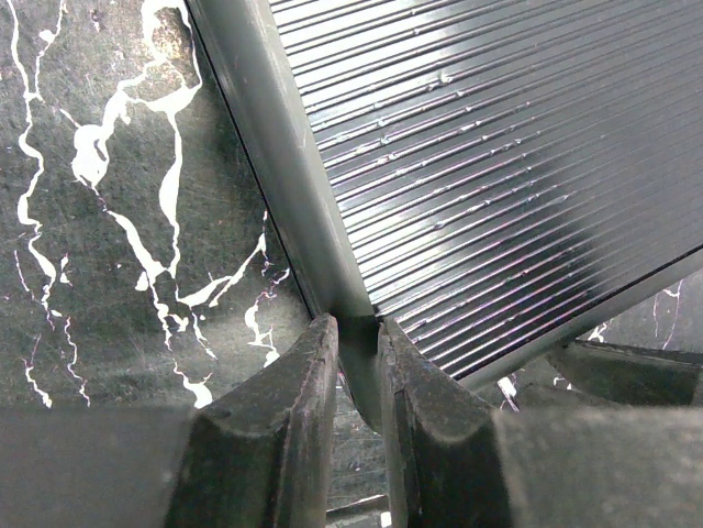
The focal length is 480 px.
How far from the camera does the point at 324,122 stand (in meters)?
0.132

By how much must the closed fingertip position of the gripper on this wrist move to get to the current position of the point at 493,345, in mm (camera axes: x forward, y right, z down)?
(19, 50, 10)

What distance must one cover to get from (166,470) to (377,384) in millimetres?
130

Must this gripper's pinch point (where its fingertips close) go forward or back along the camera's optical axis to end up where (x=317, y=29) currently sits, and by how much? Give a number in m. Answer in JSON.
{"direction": "back", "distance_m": 0.021}

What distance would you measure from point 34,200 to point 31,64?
44 millimetres

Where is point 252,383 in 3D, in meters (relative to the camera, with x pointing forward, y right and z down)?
(0.091, -0.019, 0.023)

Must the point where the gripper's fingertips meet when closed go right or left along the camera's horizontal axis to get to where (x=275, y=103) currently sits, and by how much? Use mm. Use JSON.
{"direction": "left", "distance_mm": 21}

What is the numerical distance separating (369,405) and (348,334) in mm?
30

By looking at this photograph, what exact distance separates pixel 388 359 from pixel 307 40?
3.38 inches

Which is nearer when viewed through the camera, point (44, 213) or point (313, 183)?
point (313, 183)

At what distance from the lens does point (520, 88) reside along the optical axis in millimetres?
150

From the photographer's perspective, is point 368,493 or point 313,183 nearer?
point 313,183

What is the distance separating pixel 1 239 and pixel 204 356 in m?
0.084

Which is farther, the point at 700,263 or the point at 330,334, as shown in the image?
the point at 700,263

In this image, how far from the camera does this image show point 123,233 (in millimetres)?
178

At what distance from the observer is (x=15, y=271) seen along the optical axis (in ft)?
0.557

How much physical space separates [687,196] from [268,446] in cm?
19.8

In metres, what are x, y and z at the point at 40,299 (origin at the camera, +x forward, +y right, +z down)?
(0.175, -0.114, 0.013)

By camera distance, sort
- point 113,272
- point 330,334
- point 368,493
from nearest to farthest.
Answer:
point 330,334 < point 113,272 < point 368,493

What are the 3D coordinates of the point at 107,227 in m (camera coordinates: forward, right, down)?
(0.175, -0.089, -0.013)

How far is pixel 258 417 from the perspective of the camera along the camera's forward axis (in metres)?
0.072

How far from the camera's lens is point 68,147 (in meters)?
0.165

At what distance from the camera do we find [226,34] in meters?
0.119

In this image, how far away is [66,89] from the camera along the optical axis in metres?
0.160

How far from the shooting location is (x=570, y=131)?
6.23 inches

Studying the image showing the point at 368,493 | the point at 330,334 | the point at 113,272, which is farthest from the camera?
the point at 368,493

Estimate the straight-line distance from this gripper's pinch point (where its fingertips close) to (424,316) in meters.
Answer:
0.024
